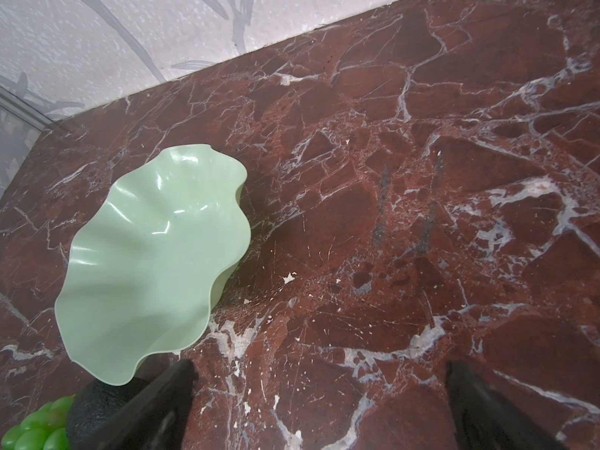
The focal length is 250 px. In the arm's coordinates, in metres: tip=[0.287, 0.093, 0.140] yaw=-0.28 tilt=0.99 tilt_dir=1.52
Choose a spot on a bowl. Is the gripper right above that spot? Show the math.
Bowl: pixel (159, 249)
Where the gripper would land: (368, 369)
Error right in the picture: about -0.248 m
Error up in the picture: about 0.127 m
Picture right, in the arm's axes = (cos(yaw), sin(yaw)) = (cos(-0.28), sin(-0.28)) = (0.961, -0.276)
Picture up, in the arm's axes = (-sin(yaw), cos(yaw)) = (0.276, 0.961)
Move = error right * picture right + error up * picture up = -0.248 * (0.961, -0.276) + 0.127 * (0.276, 0.961) = (-0.203, 0.190) m
Goal = tip + move = (0.287, 0.093) + (-0.203, 0.190) = (0.084, 0.283) m
Length of the move = sqrt((-0.203)^2 + 0.190^2) = 0.278 m
Lined up (within 0.02 m)? 0.278 >= 0.02, so no
